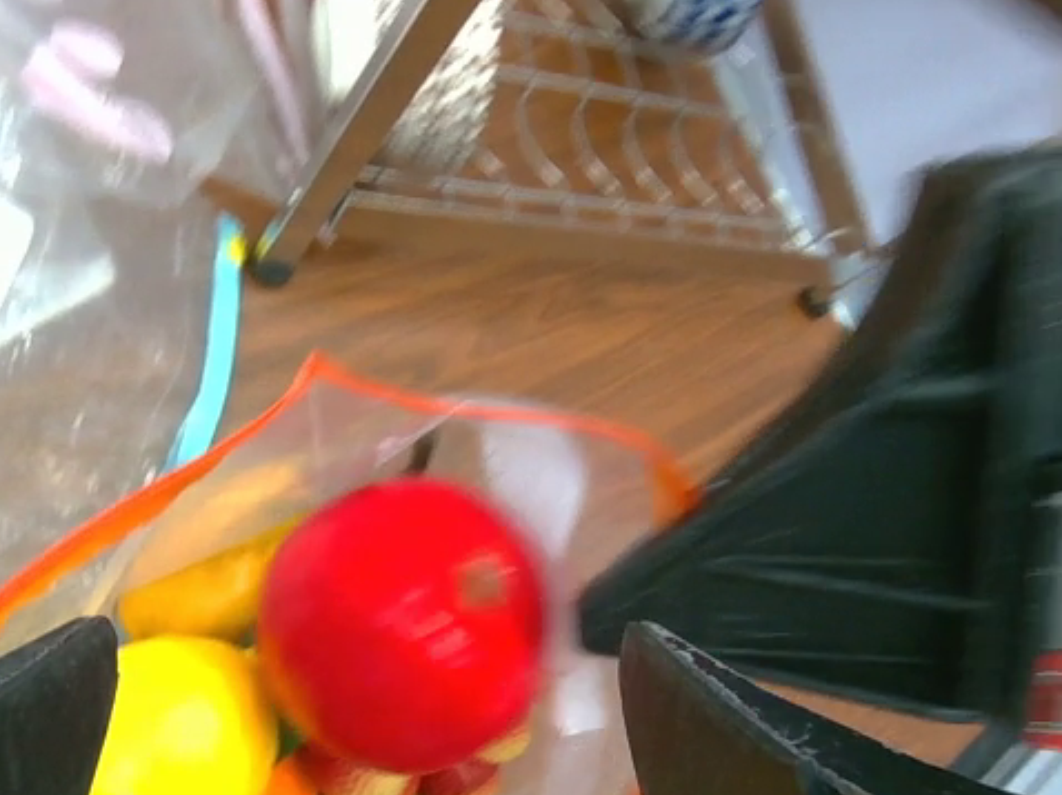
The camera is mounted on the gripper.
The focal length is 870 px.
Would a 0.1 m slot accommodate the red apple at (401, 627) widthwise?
Yes.
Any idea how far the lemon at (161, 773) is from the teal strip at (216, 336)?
0.234 m.
